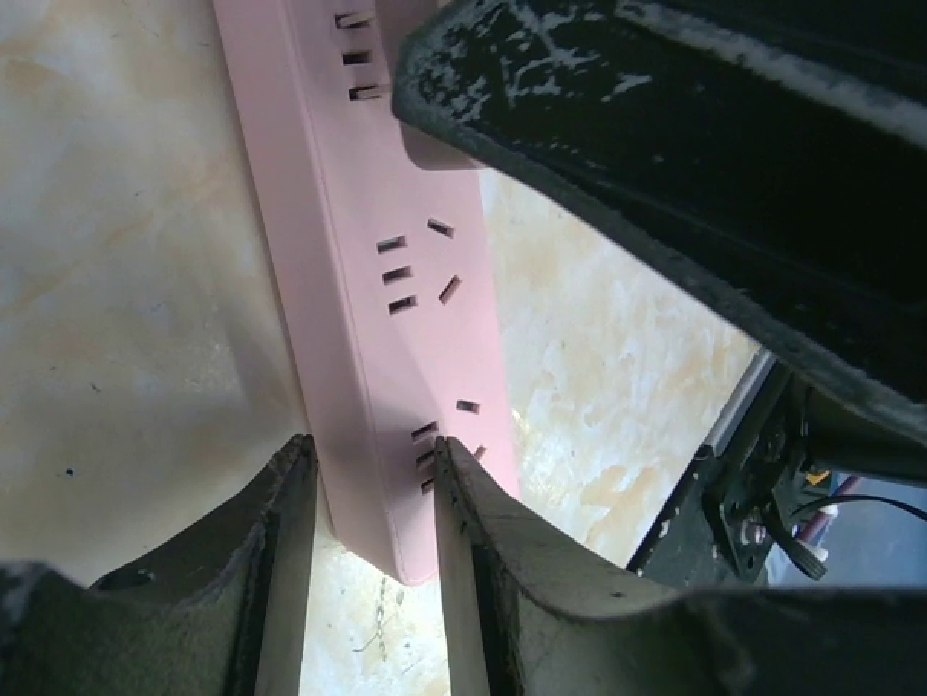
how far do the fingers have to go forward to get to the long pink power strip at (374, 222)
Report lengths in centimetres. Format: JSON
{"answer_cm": 2.5}
